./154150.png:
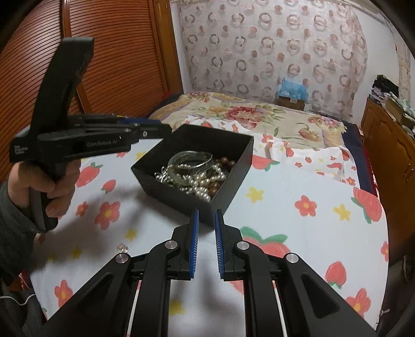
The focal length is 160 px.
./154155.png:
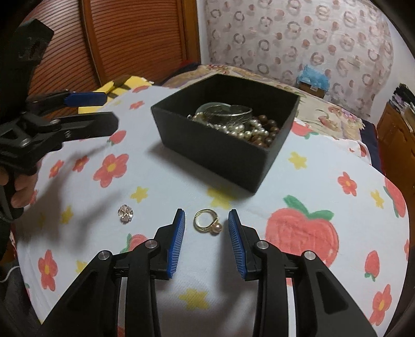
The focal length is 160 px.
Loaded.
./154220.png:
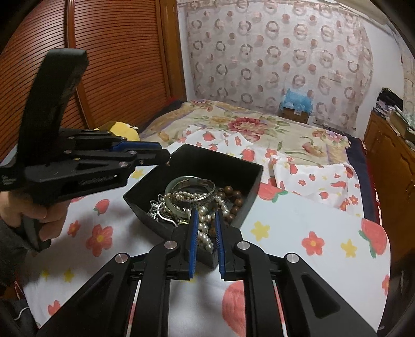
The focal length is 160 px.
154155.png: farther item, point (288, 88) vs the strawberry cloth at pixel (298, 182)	point (288, 88)
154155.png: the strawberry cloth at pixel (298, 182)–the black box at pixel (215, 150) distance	9.5 cm
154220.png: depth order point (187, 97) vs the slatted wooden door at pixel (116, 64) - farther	point (187, 97)
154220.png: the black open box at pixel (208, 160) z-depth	23.6 cm
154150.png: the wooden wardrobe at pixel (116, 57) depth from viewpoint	68.4 cm
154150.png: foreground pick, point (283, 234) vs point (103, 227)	point (283, 234)
